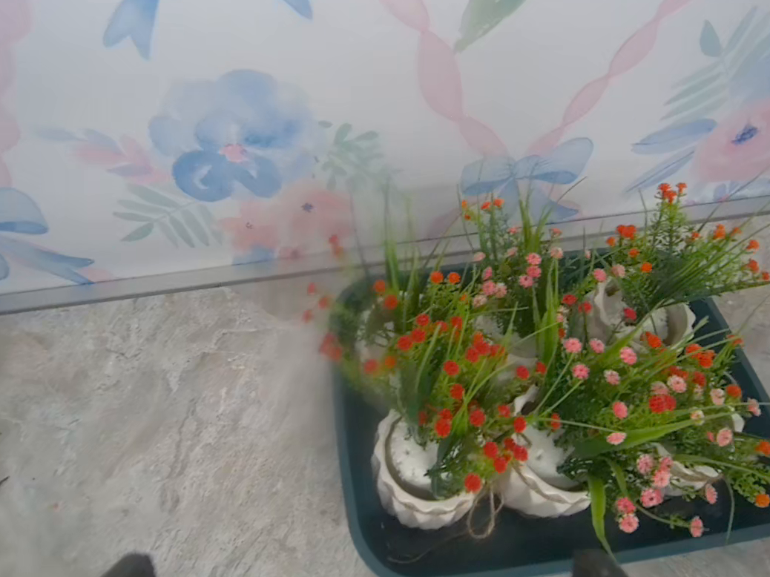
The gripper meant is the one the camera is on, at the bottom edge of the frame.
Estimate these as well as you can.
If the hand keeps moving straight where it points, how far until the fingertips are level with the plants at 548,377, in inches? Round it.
Roughly 9 in ahead of the tips.
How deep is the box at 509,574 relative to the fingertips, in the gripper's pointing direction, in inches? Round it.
6 in more.
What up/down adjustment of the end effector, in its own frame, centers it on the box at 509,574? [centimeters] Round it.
The gripper should go 23 cm down.
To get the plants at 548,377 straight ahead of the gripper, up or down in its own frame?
The gripper should go down.
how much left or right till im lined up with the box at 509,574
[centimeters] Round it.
From here, 10 cm right.
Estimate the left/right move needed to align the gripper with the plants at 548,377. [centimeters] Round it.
From here, 13 cm right.
